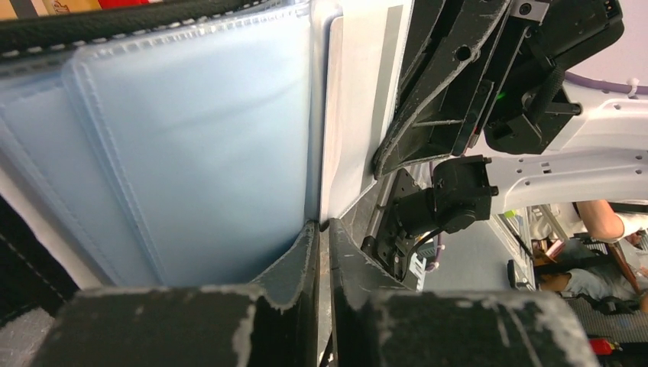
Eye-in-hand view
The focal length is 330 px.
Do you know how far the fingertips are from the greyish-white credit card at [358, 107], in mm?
54
